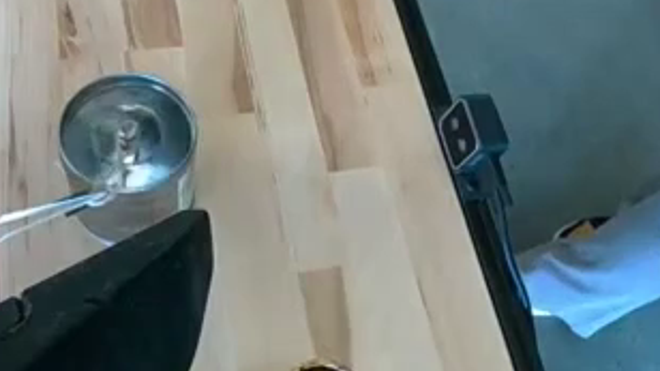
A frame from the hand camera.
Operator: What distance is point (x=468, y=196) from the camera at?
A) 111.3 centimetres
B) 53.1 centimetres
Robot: B
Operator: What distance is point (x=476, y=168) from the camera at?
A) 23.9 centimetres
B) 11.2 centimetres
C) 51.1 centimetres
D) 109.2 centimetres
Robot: C
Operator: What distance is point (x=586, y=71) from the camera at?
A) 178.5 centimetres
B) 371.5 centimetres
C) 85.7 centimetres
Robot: A
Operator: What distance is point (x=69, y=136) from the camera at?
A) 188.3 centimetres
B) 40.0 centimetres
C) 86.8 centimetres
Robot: B
